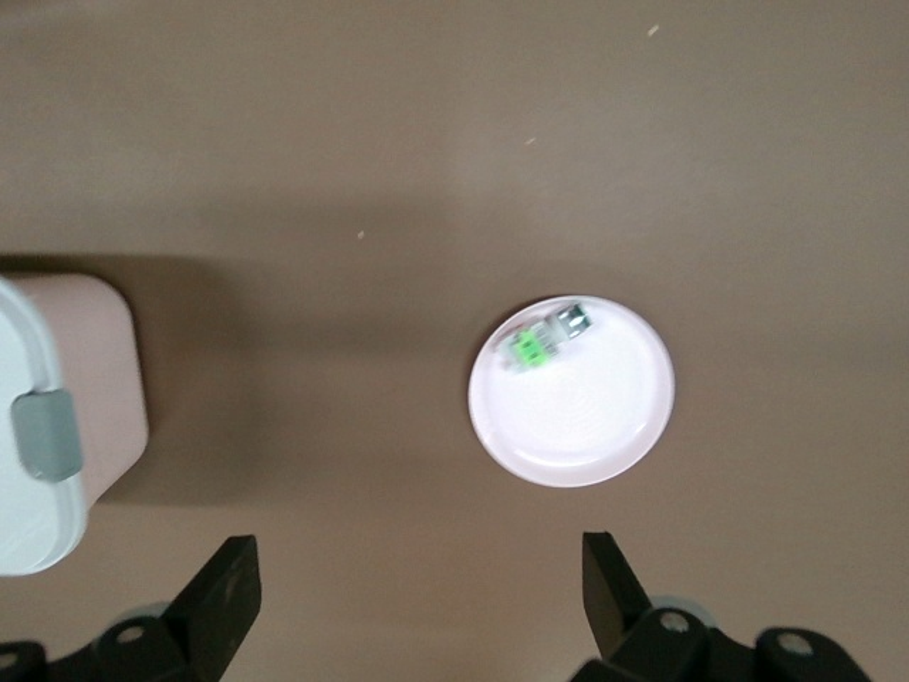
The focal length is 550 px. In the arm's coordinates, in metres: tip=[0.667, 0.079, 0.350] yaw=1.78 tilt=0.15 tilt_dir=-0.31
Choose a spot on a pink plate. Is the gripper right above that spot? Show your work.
Pink plate: pixel (571, 394)
Going straight down, the gripper lands at: (470, 313)
Error right in the image ≈ 0.095 m
Error up in the image ≈ -0.078 m
Image right, in the arm's axes = (cos(yaw), sin(yaw)) = (cos(1.78), sin(1.78)) = (-0.208, 0.978)
Image up, in the arm's axes = (-sin(yaw), cos(yaw)) = (-0.978, -0.208)
Move = error right * image right + error up * image up = 0.095 * (-0.208, 0.978) + (-0.078) * (-0.978, -0.208) = (0.057, 0.109) m
Goal = tip + move = (0.667, 0.079) + (0.057, 0.109) = (0.724, 0.188) m
Length of the move = sqrt(0.057^2 + 0.109^2) = 0.123 m
Lined up (within 0.02 m)? 0.123 >= 0.02, so no
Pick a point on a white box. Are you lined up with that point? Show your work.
White box: pixel (57, 428)
Going straight down, the gripper lands at: (470, 313)
Error right in the image ≈ -0.285 m
Error up in the image ≈ -0.050 m
Image right, in the arm's axes = (cos(yaw), sin(yaw)) = (cos(1.78), sin(1.78)) = (-0.208, 0.978)
Image up, in the arm's axes = (-sin(yaw), cos(yaw)) = (-0.978, -0.208)
Move = error right * image right + error up * image up = -0.285 * (-0.208, 0.978) + (-0.050) * (-0.978, -0.208) = (0.108, -0.268) m
Goal = tip + move = (0.667, 0.079) + (0.108, -0.268) = (0.775, -0.189) m
Length of the move = sqrt(0.108^2 + (-0.268)^2) = 0.289 m
Lined up (within 0.02 m)? 0.289 >= 0.02, so no
